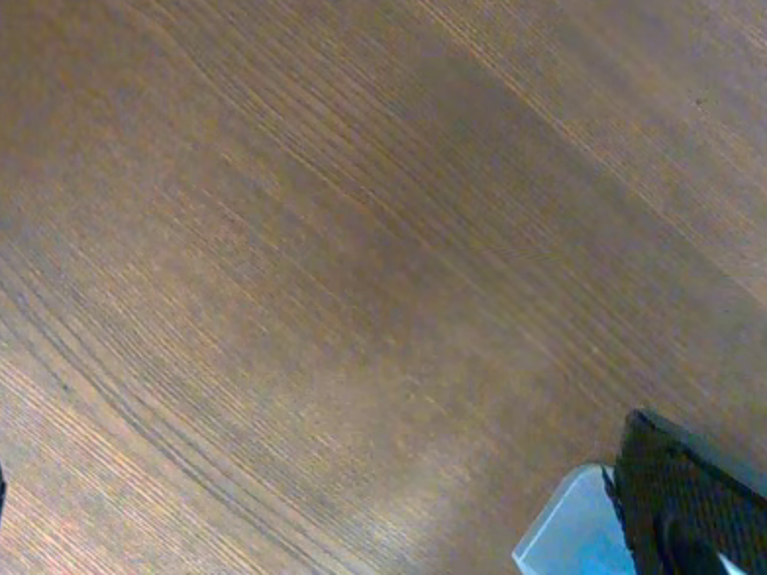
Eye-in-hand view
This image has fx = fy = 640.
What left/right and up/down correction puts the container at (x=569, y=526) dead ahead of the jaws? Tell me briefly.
5.3 inches right and 8.5 inches down.
